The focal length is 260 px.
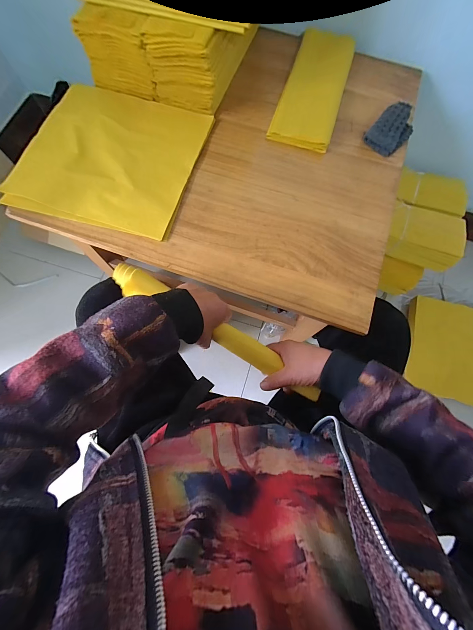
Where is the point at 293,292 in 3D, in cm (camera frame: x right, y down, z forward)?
(9.6, -3.9, 44.5)

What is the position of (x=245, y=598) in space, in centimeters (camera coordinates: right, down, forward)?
(0.5, 15.3, 14.2)

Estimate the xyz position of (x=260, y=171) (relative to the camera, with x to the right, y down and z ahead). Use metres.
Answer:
(0.047, -0.283, 0.519)

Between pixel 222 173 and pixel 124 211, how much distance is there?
200 millimetres

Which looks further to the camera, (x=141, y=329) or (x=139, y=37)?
(x=139, y=37)

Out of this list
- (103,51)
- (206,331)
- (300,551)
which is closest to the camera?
(300,551)

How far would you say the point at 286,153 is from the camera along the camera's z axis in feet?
1.737

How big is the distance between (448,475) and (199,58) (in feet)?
2.272

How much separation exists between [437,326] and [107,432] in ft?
3.205

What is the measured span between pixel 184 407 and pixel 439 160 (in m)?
1.166

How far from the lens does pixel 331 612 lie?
14.2 centimetres

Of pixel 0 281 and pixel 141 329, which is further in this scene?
pixel 0 281

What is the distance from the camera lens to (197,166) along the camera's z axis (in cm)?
51.1

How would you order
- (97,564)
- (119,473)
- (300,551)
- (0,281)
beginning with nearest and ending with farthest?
(97,564), (300,551), (119,473), (0,281)

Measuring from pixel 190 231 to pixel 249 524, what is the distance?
42.5cm

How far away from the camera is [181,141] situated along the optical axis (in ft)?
1.710

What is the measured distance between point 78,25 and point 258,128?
35.7 cm

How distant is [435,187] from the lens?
0.847 meters

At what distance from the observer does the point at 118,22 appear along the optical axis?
457 millimetres

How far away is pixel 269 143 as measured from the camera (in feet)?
1.759

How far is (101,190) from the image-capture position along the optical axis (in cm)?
48.1

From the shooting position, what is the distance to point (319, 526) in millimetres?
190

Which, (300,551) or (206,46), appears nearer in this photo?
(300,551)
